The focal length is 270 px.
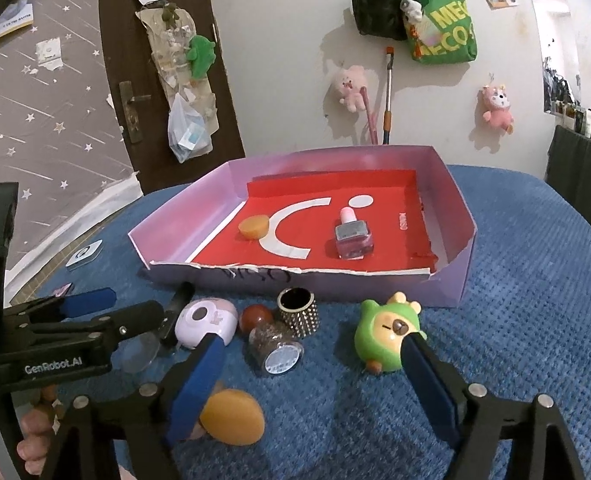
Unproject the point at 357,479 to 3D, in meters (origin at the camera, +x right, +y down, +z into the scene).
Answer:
(0.029, 0.119, 0.090)

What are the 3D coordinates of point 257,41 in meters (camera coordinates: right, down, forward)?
(-0.222, -1.089, 1.142)

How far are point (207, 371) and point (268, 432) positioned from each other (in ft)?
0.244

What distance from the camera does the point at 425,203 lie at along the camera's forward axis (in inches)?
11.95

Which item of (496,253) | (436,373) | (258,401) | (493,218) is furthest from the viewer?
(493,218)

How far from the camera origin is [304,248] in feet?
0.906

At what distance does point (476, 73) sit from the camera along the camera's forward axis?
0.883 metres

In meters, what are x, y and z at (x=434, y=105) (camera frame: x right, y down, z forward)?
(0.667, -0.686, 1.062)

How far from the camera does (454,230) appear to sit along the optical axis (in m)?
0.192

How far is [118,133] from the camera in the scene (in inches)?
27.27

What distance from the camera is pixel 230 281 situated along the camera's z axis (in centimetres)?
21.7

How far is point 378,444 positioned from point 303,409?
4.9 centimetres

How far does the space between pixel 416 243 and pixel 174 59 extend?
1233 mm

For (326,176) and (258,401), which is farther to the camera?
(326,176)

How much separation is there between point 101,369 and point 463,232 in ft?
0.773

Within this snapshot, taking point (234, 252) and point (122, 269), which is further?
point (122, 269)

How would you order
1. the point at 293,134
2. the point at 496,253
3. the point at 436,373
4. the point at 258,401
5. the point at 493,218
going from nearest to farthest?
the point at 436,373, the point at 258,401, the point at 496,253, the point at 493,218, the point at 293,134

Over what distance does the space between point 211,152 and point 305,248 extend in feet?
3.878

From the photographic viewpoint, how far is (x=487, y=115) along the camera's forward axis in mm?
913

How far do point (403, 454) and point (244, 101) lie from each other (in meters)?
1.614

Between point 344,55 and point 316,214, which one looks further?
point 344,55

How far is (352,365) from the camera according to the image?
0.497ft

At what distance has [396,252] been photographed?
234 mm
